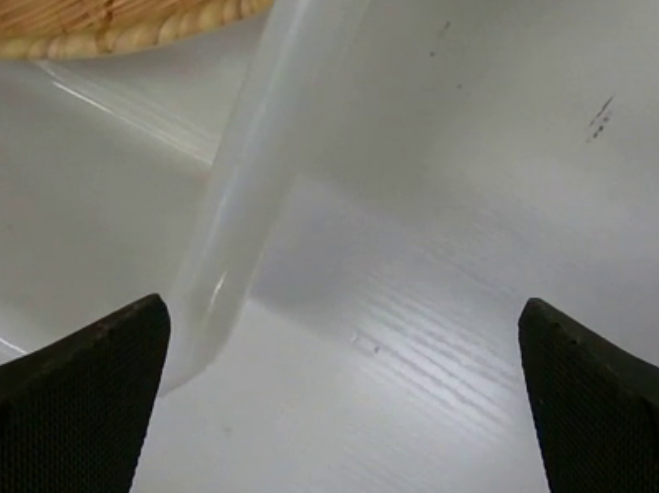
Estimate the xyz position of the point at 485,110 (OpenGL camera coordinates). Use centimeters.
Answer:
(6.3, 5.5, -25.5)

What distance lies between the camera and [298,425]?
0.32 metres

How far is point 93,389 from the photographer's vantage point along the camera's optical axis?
0.365ft

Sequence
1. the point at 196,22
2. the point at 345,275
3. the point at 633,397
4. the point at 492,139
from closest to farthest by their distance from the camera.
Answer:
the point at 633,397
the point at 196,22
the point at 492,139
the point at 345,275

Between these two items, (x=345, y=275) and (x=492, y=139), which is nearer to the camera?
(x=492, y=139)

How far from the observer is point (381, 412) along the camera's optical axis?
1.009ft

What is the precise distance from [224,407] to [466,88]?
0.622ft

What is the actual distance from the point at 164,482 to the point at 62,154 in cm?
17.4

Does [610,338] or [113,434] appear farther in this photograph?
[610,338]

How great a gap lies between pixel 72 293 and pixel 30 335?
34 millimetres

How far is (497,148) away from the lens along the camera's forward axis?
25.9 cm

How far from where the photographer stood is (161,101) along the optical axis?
277 mm

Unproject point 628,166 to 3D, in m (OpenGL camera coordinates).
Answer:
(0.119, 0.032, -0.251)

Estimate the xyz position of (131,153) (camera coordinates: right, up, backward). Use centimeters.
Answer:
(-8.6, 4.1, -28.8)

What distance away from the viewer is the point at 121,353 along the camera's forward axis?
0.12m

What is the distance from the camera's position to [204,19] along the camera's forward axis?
0.727 ft

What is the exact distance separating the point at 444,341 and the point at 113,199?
0.16 m

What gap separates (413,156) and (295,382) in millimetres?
122

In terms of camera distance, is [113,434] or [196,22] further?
[196,22]

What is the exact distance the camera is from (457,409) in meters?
0.30

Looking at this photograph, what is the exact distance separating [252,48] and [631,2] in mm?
148

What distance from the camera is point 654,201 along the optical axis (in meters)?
0.25

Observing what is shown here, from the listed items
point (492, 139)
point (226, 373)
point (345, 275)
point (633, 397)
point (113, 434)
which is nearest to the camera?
point (633, 397)
